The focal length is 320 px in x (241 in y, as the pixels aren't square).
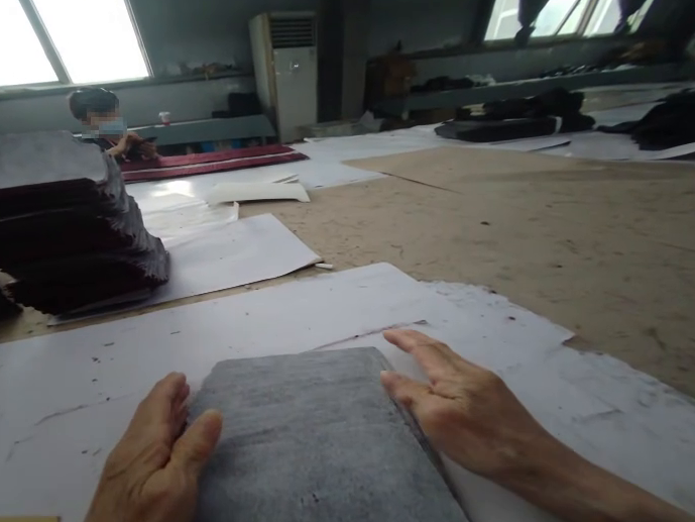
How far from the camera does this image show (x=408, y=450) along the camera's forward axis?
8.33 inches

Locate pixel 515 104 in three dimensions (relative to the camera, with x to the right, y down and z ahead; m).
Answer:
(0.577, -0.750, 1.445)

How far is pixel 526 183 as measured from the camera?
0.806 meters

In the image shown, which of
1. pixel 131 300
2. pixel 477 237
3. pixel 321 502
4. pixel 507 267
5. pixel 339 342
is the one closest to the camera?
pixel 321 502

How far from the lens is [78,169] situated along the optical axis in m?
0.297

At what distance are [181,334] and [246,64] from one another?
4808 mm

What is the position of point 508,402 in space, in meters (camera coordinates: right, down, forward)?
(0.087, 0.107, 0.203)

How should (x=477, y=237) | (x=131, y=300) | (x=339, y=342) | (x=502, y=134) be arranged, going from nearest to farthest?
1. (x=339, y=342)
2. (x=131, y=300)
3. (x=477, y=237)
4. (x=502, y=134)

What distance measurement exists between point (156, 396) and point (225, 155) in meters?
1.401

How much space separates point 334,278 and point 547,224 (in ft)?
1.203

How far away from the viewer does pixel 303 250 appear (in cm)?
51.5

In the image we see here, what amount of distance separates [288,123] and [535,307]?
3.861 meters

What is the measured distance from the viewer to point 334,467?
0.193m

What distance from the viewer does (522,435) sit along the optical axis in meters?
0.183

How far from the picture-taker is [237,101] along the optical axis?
374.5cm

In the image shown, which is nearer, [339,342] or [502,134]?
[339,342]

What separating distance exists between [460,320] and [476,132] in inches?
47.93

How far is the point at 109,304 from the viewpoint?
14.25 inches

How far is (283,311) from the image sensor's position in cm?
37.0

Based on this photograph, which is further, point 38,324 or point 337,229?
point 337,229

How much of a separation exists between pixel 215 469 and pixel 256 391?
0.077 metres

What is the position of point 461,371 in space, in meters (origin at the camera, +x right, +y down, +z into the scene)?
(0.067, 0.090, 0.213)

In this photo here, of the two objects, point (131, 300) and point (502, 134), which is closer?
point (131, 300)
